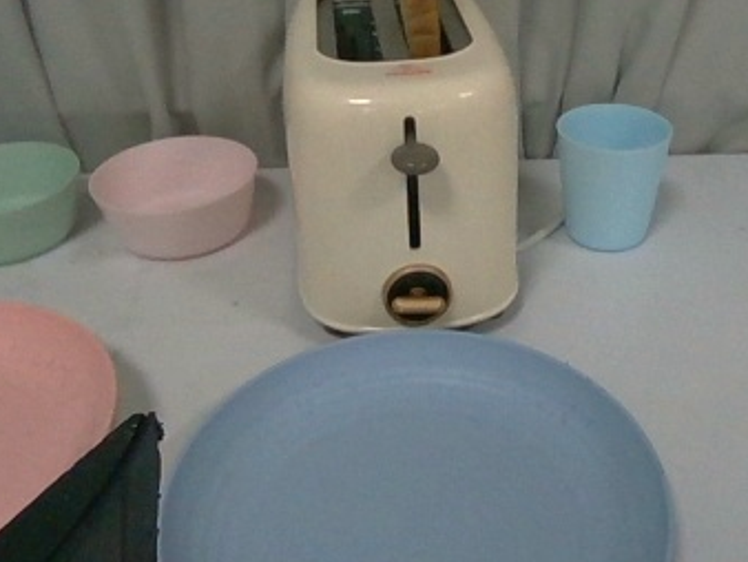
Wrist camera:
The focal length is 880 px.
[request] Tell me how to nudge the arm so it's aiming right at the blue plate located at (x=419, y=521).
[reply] Left: 0.6 centimetres, then down: 25.6 centimetres.
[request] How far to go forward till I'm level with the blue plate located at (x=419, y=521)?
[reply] 20.8 centimetres.
